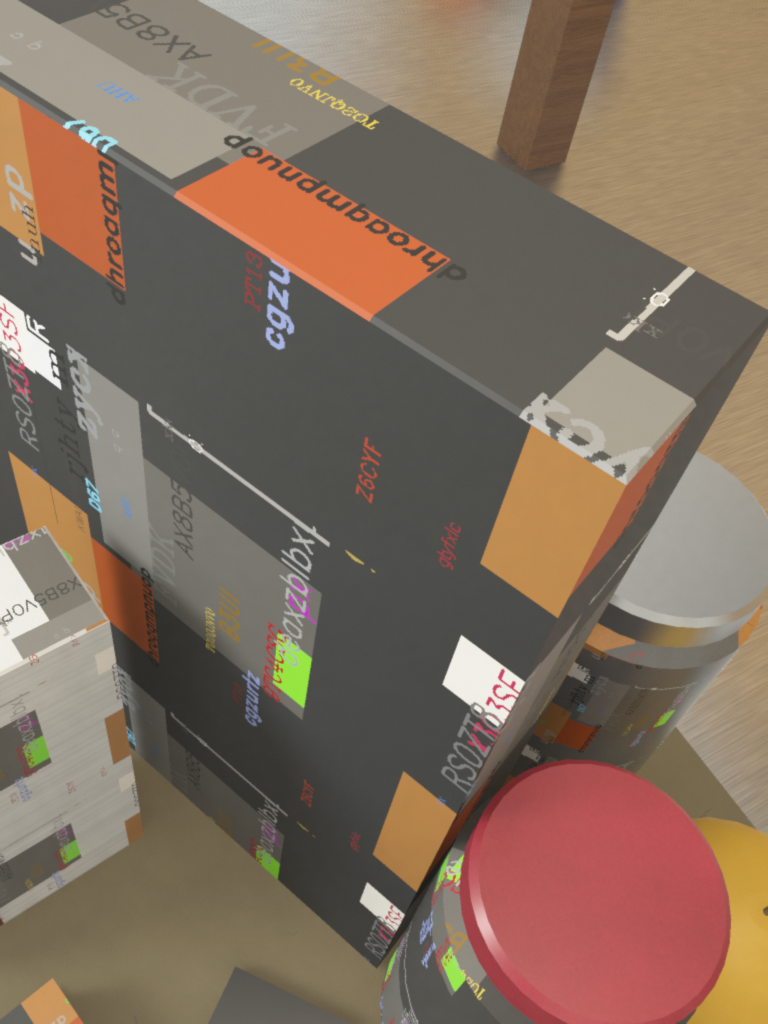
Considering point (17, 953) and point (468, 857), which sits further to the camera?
point (17, 953)

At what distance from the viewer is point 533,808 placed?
24.0cm

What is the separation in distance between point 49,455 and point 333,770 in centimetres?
11.6

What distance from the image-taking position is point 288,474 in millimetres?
191

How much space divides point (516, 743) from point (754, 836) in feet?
0.395

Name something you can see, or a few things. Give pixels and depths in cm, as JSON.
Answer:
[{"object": "jar", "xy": [566, 909], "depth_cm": 22.5}]

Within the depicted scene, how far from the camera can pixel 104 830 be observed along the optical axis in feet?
1.106

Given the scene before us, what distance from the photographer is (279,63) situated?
7.67 inches

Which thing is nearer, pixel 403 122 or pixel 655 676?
pixel 403 122

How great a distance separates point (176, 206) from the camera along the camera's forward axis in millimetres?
165

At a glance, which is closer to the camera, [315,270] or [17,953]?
[315,270]

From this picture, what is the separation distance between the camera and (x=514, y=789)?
0.242 m

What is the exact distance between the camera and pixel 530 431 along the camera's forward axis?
0.465ft

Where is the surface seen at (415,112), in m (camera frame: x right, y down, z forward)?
(0.064, -0.810, 1.951)

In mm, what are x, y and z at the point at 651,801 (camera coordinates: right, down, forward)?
(68, 74, 245)

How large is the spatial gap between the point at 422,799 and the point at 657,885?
2.35 inches

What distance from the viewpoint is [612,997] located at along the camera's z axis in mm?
215

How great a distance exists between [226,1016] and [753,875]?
0.595ft
